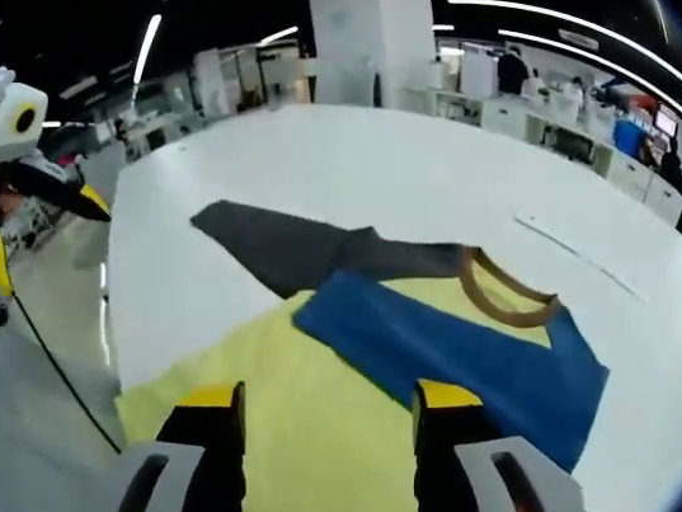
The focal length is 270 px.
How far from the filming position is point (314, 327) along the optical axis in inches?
9.81

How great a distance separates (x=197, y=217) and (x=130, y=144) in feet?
18.371

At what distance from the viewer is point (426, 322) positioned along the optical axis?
0.246m

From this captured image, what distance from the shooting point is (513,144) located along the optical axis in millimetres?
707

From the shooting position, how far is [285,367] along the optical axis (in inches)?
8.62

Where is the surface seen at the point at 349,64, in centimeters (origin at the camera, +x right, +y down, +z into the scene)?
(12.3, -208.7, 239.4)

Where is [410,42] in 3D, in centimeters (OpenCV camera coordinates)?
(78.0, -230.1, 216.0)

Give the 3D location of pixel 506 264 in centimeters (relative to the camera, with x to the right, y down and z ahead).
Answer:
(21.2, 0.9, 30.0)

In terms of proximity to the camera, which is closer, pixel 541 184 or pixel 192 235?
pixel 192 235

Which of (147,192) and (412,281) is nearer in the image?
(412,281)

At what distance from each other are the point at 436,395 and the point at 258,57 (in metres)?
6.805

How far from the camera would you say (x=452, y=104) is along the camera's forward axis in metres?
3.635

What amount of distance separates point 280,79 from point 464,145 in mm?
5969

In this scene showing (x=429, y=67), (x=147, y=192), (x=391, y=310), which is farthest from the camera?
(x=429, y=67)

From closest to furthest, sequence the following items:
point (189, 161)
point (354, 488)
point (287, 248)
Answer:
point (354, 488)
point (287, 248)
point (189, 161)

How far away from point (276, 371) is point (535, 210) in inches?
19.15

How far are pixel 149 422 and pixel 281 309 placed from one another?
18.5 cm

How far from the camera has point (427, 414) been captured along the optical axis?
7.4cm

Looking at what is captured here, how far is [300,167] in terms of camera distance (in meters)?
0.591

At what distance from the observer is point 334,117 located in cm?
103.2

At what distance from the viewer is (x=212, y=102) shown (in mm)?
4731

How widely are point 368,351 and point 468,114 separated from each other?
182.00 inches

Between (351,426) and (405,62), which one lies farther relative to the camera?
(405,62)
